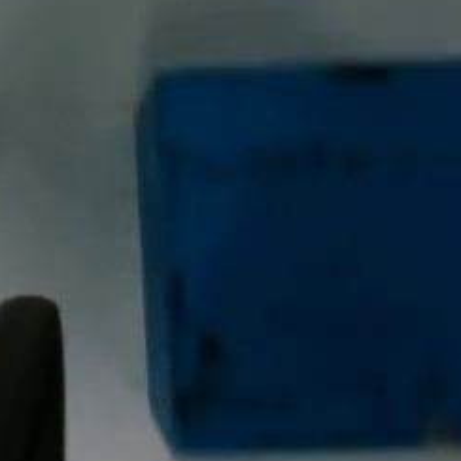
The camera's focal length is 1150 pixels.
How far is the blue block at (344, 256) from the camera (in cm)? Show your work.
Physical size ≈ 4.7 cm
Edge pixels: (337, 65), (352, 447)
Size in pixels = √((352 - 337)² + (447 - 65)²) = 382 px
Distance = focal length · physical size / size in pixels = 1150 · 4.7 / 382 = 14.1 cm
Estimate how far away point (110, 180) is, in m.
0.20
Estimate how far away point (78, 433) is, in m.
0.19
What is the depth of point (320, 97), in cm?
15.0
